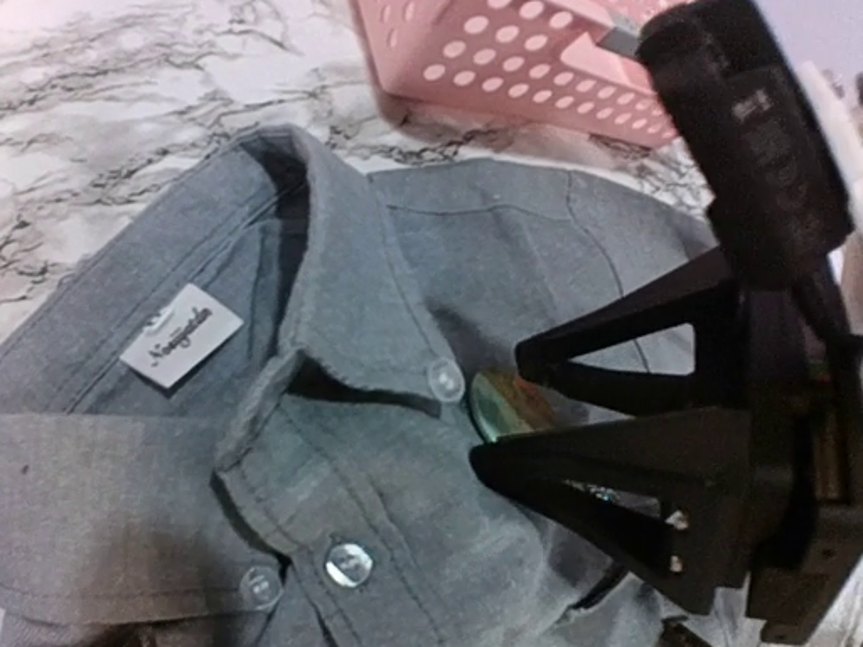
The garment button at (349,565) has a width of 1.2 centimetres.
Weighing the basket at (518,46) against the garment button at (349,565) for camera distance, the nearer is the garment button.
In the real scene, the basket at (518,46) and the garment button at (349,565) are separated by 19.7 centimetres, point to point.
